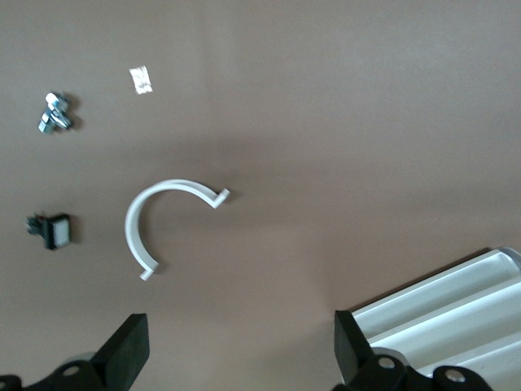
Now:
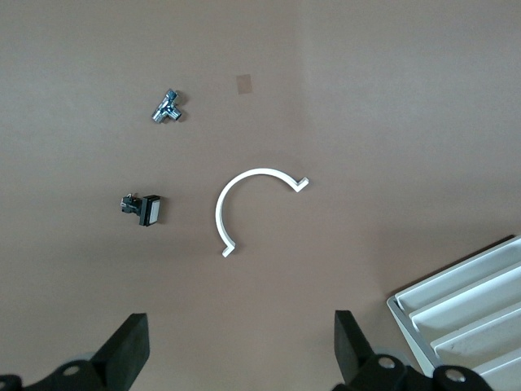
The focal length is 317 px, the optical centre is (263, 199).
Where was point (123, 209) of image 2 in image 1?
[28, 230]
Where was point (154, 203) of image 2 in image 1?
[57, 225]
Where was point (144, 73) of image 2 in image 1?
[22, 73]
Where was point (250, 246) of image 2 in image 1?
[174, 265]
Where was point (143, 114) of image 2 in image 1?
[30, 124]
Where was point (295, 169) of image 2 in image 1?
[214, 179]
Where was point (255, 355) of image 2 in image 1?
[195, 376]
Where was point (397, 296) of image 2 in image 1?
hidden
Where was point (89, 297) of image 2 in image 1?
[14, 321]
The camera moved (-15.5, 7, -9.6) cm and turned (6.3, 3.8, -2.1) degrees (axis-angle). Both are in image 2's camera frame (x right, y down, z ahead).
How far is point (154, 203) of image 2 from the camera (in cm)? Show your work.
Match in image 1: (57, 225)
Lens distortion: small
With the camera's turn undone = (57, 225) rotated by (-6.3, -3.8, 2.1) degrees = (21, 254)
Parallax in x = 21 - 154 = -133 px
Pixels from centre = 21 - 263 = -242 px
Depth = (focal length * move right - pixels from centre * move ahead) / parallax = (317 * (-15.5) - (-242) * (-9.6)) / (-133) = (-4913.5 - 2323.2) / (-133) = -7236.7 / (-133) = 54.4 cm
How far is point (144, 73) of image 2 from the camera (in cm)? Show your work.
Match in image 1: (22, 73)
Lens distortion: small
With the camera's turn undone = (22, 73) rotated by (-6.3, -3.8, 2.1) degrees = (2, 97)
Parallax in x = 2 - 144 = -142 px
Pixels from centre = 2 - 263 = -261 px
Depth = (focal length * move right - pixels from centre * move ahead) / parallax = (317 * (-15.5) - (-261) * (-9.6)) / (-142) = (-4913.5 - 2505.6) / (-142) = -7419.1 / (-142) = 52.2 cm
